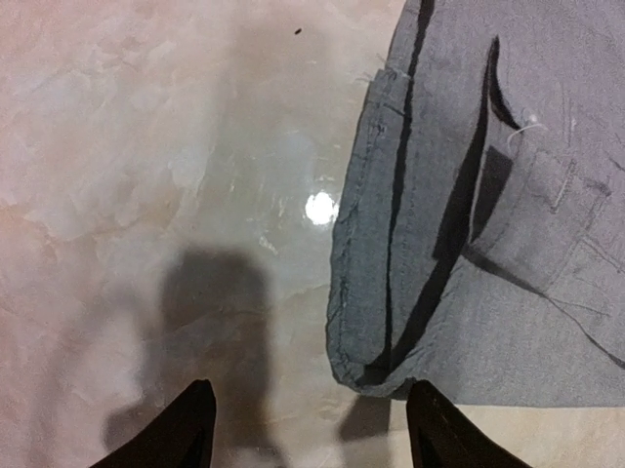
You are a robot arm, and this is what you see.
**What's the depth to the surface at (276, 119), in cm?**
11.8

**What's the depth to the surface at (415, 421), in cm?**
8.5

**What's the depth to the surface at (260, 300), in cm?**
11.1

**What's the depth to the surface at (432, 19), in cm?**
13.0

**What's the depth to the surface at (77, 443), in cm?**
9.6

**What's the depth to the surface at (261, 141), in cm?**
11.6

